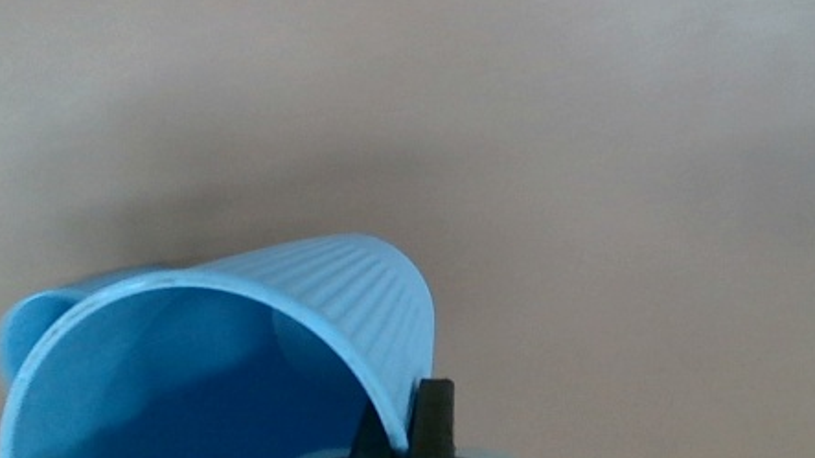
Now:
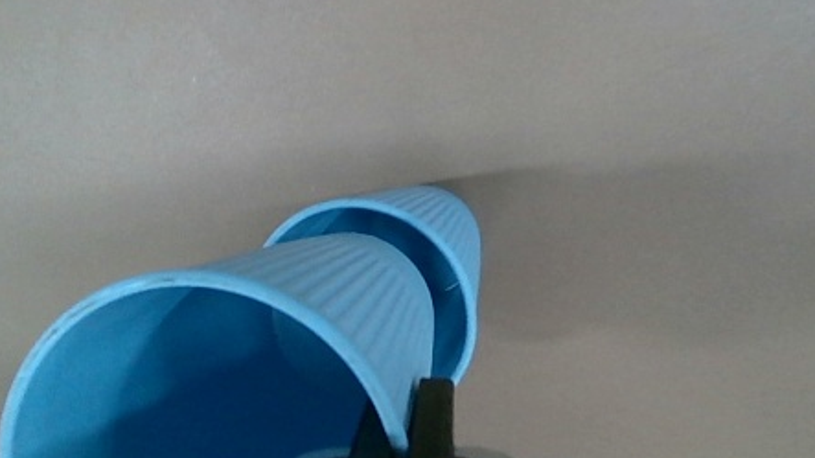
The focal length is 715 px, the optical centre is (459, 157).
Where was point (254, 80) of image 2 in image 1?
[35, 191]
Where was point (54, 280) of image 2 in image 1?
out of view
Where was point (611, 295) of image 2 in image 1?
hidden
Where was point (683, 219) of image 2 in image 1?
hidden
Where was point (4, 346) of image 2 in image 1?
out of view
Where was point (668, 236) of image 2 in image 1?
hidden
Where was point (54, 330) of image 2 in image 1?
moved
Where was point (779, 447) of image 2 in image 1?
hidden
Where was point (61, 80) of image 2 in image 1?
out of view
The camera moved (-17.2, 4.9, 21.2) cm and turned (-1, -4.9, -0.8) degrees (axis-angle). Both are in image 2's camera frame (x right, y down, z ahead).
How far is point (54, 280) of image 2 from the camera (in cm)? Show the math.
Match in image 1: out of view, so can't triangulate
Depth ≈ 37.9 cm
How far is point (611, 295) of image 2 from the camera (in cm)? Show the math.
Match in image 1: hidden, so can't triangulate
Depth ≈ 33.3 cm
